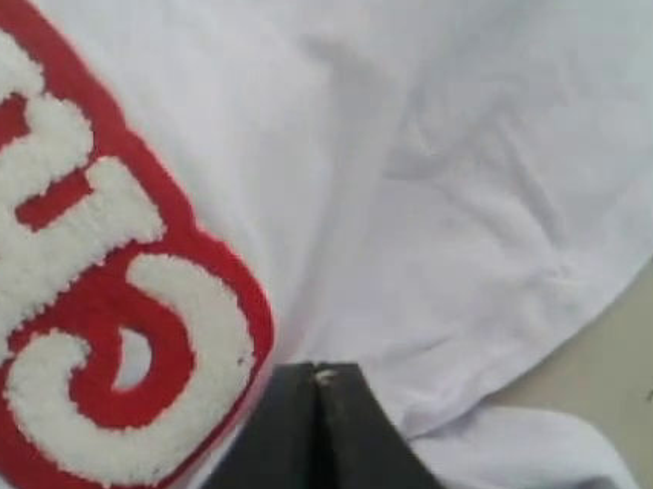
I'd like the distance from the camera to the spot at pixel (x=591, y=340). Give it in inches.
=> Approximately 11.2 in.
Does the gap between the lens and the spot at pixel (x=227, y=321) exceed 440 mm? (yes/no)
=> no
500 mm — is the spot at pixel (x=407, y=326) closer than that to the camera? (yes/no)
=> yes
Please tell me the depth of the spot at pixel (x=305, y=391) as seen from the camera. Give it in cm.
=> Its depth is about 10.4 cm.
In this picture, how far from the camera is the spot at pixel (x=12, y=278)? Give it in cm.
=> Depth: 20.4 cm.
